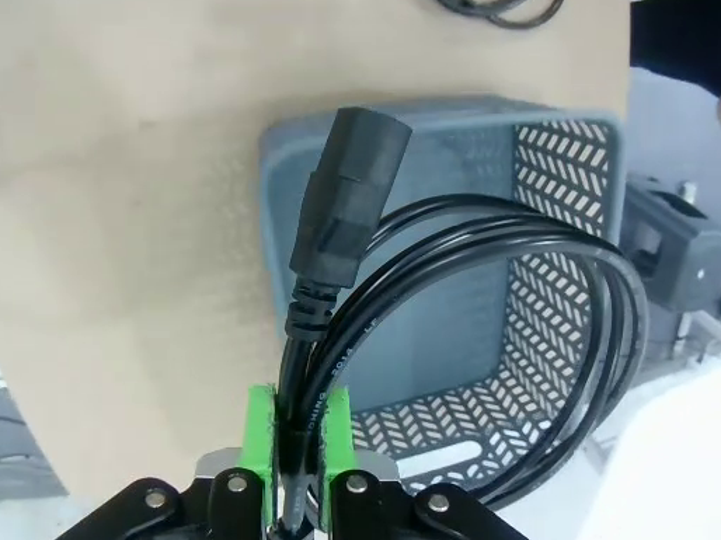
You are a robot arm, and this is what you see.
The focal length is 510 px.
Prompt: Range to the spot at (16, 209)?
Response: 0.318 m

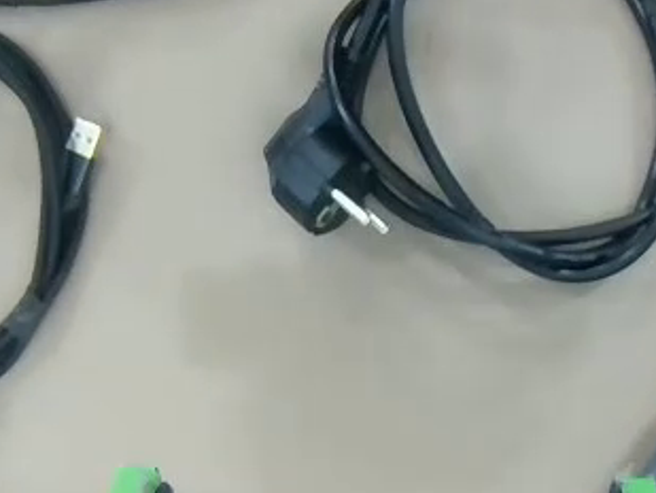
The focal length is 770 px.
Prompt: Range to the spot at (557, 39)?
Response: 0.296 m

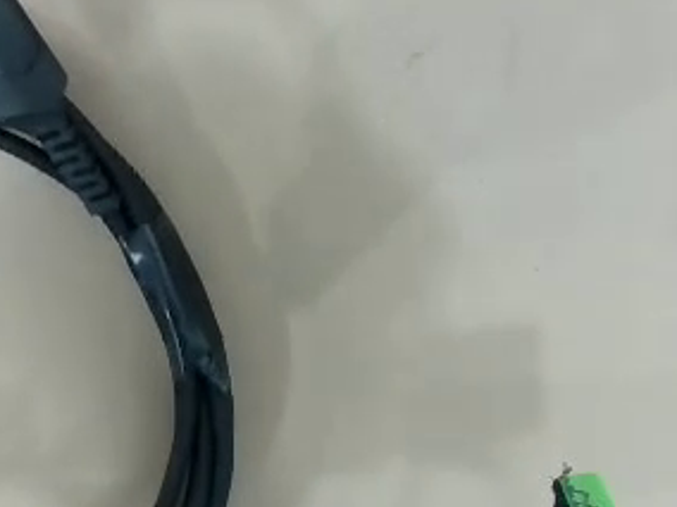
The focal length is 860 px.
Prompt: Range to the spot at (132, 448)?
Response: 0.197 m

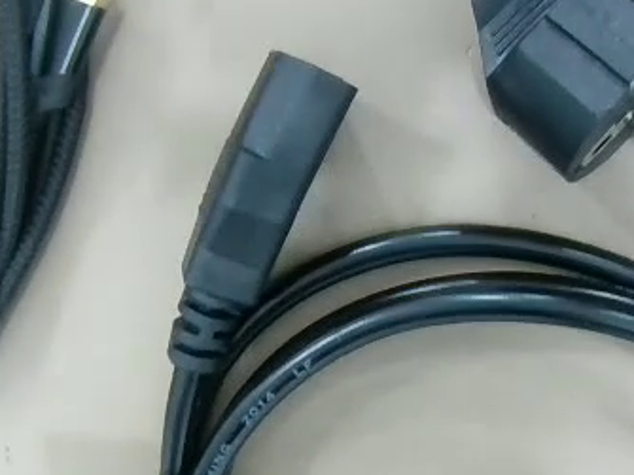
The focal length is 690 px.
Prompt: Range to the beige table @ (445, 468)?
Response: 0.147 m

